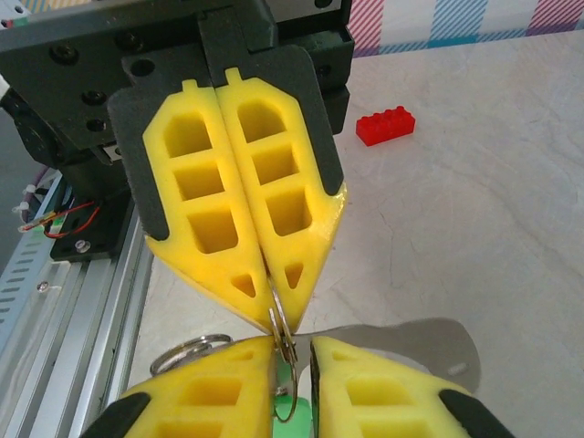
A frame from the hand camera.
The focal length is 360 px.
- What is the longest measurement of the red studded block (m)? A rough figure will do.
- 0.07 m
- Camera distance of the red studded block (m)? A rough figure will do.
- 0.42 m
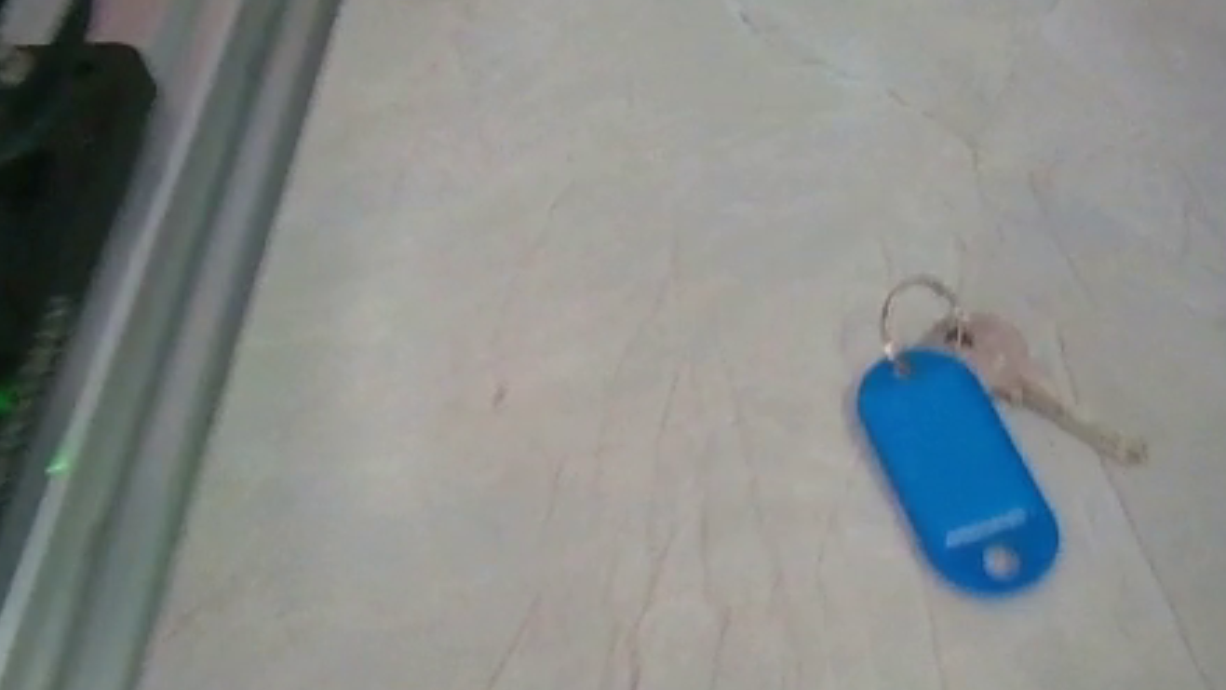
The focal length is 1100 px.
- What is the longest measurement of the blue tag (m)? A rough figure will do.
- 0.05 m
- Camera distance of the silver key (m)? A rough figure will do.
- 0.20 m
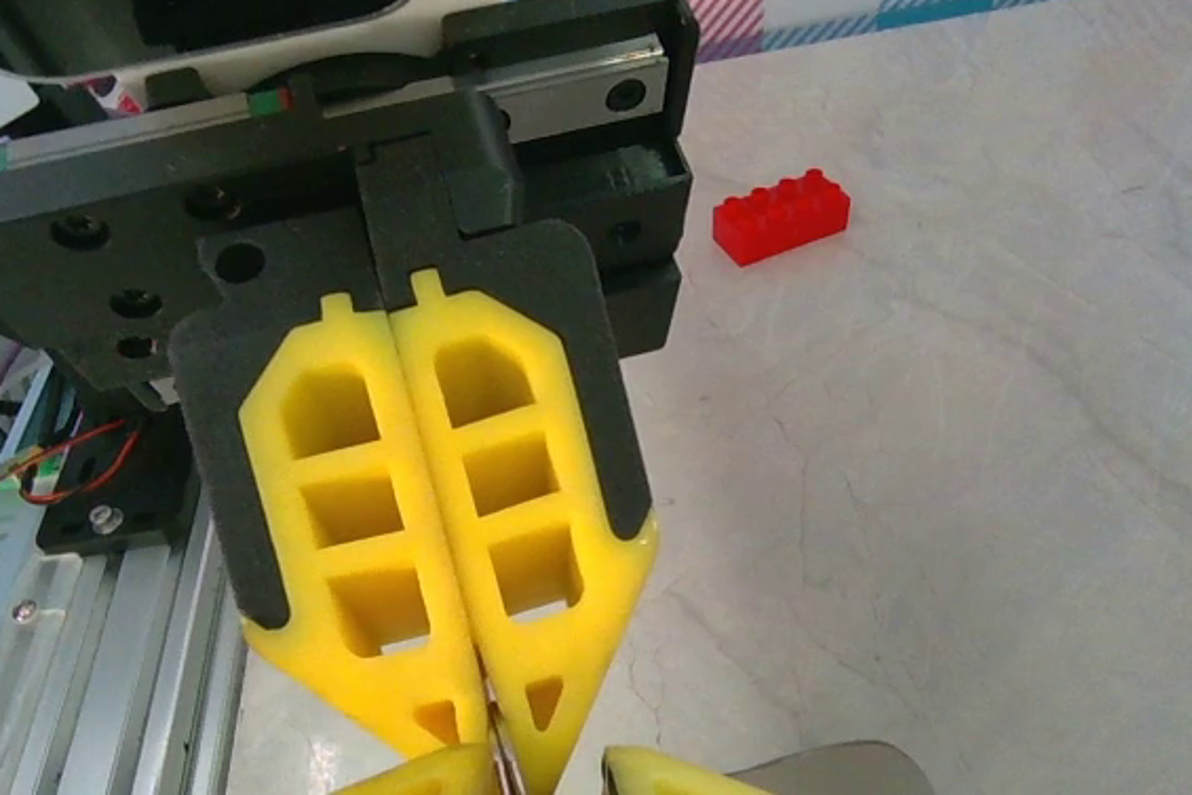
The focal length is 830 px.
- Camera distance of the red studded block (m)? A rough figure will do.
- 0.42 m
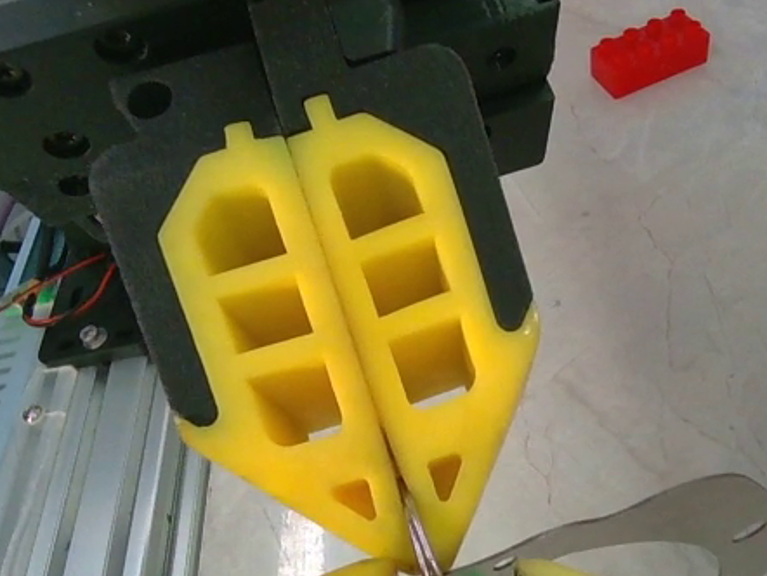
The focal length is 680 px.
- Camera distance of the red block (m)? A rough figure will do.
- 0.40 m
